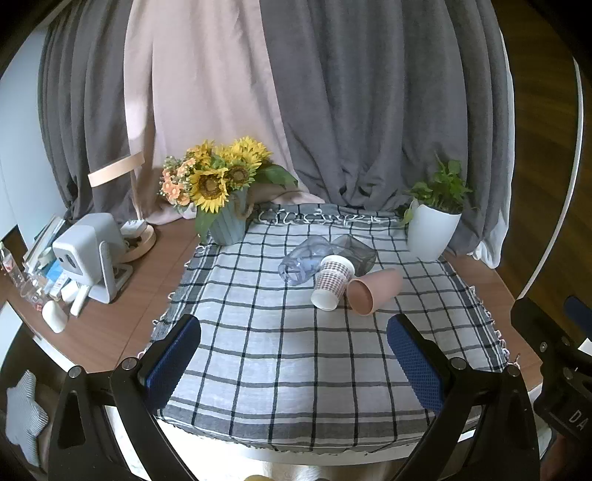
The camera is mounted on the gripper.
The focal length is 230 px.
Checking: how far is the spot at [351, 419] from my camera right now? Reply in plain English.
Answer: The spot at [351, 419] lies at roughly 21.1 centimetres from the camera.
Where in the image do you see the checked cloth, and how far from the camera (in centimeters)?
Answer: [281, 355], 29.8 centimetres
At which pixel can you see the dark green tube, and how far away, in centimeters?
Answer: I'd need a view that shows the dark green tube, and this one doesn't.
